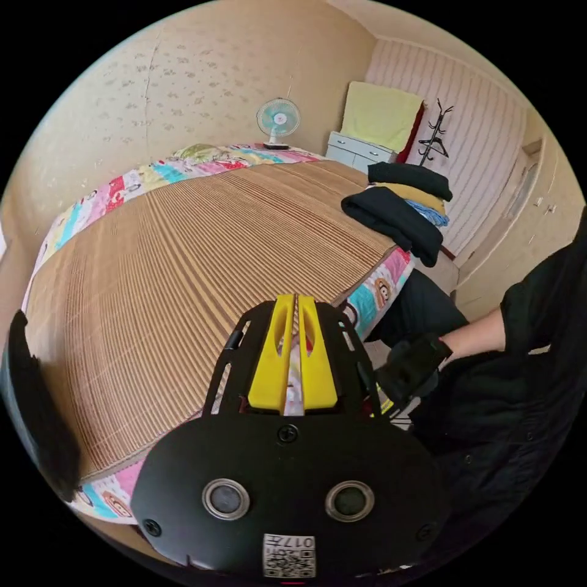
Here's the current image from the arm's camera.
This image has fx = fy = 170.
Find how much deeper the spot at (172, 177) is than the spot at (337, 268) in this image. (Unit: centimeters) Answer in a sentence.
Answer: The extra depth of the spot at (172, 177) over the spot at (337, 268) is 25.6 cm.
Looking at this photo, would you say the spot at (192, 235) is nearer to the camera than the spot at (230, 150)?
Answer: Yes.
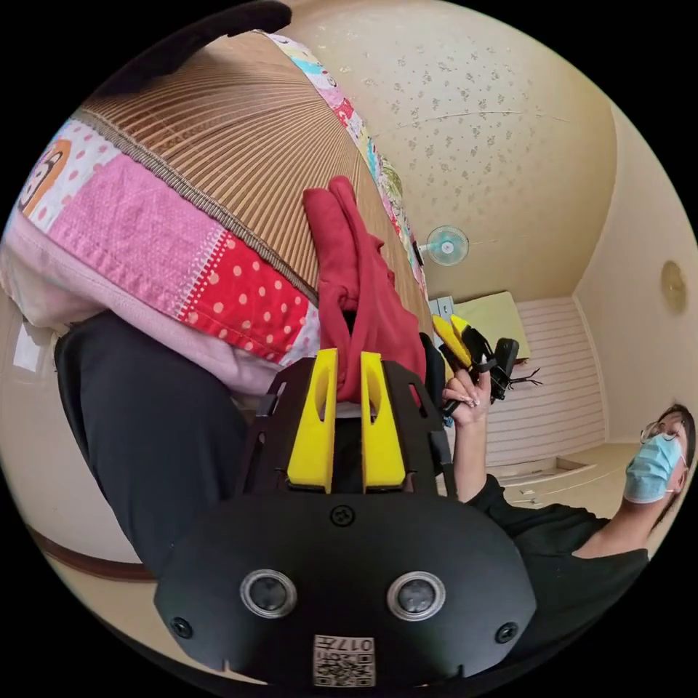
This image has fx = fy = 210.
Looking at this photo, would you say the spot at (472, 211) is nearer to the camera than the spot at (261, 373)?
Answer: No.
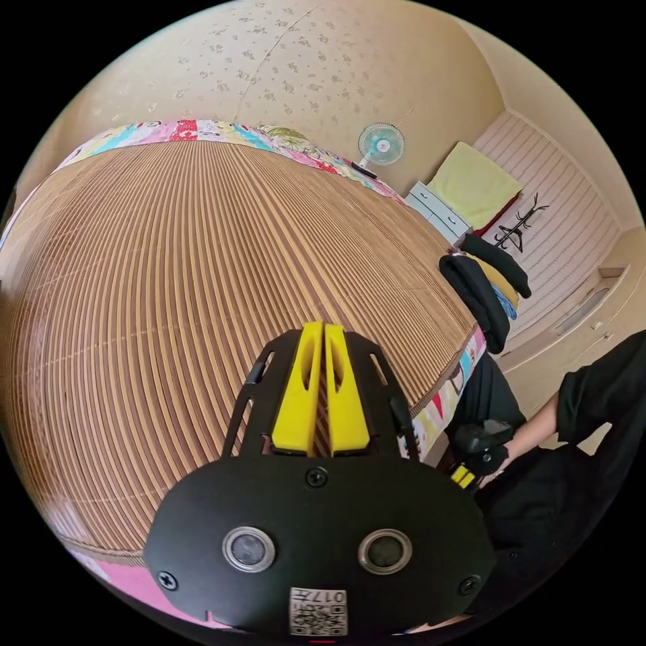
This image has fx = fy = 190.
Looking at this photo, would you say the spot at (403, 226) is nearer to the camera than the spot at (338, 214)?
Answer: No.
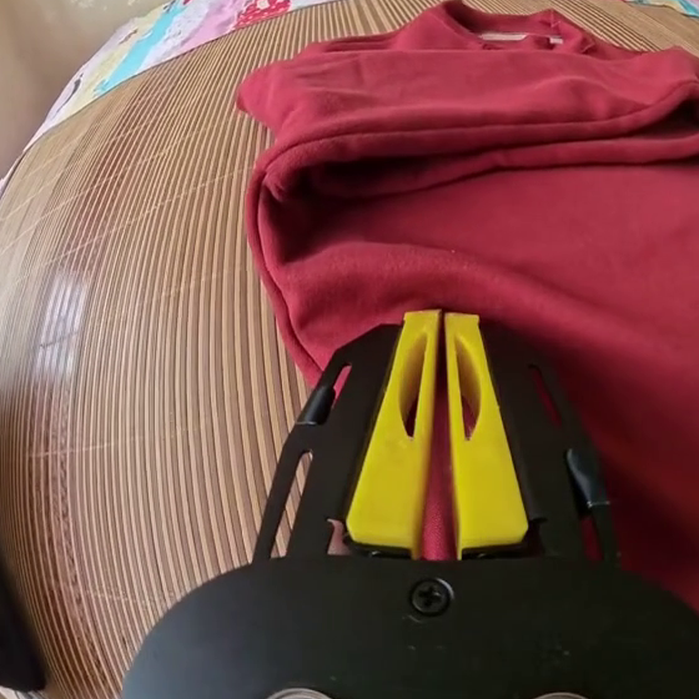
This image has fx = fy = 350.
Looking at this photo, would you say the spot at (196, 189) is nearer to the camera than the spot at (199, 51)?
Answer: Yes.
